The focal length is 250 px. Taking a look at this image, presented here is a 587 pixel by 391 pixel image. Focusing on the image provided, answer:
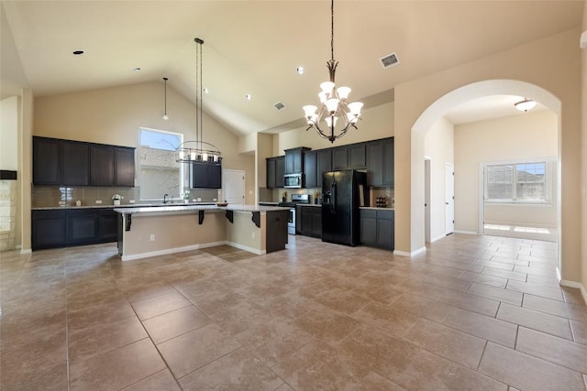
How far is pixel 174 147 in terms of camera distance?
7949 mm

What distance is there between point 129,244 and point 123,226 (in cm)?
36

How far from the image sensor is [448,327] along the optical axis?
7.66 ft

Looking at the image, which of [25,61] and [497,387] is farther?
[25,61]

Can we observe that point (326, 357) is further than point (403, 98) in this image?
No

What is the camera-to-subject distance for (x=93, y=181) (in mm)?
6141

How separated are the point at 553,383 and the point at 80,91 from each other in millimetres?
9156

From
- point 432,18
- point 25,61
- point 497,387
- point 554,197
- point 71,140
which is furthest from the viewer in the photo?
point 554,197

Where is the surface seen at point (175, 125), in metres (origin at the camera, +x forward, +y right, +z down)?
(7.91, -3.74, -2.21)

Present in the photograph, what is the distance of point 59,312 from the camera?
104 inches

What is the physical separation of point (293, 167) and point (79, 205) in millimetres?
5605

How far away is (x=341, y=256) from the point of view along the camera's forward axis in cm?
491

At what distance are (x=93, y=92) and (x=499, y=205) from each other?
1224cm

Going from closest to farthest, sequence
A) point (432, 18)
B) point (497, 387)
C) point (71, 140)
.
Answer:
point (497, 387)
point (432, 18)
point (71, 140)

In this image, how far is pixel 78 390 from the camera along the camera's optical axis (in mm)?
1597

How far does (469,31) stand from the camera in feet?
11.5

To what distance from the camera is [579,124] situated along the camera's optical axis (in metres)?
3.21

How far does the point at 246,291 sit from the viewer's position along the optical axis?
3189 mm

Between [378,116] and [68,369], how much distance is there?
645 cm

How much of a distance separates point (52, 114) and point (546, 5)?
9194mm

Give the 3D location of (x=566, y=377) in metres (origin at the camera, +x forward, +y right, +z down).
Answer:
(1.70, 1.86, 1.25)

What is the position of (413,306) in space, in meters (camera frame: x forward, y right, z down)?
(2.76, 1.33, 1.23)

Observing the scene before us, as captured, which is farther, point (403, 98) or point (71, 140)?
point (71, 140)
